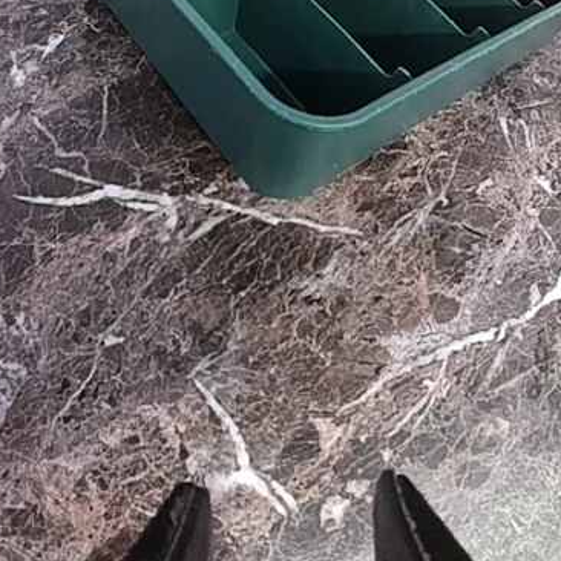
**whats the distance gripper tips -> the green tray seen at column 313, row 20
Use cm. A rough figure will do. Answer in a sentence.**
It's 21 centimeters.

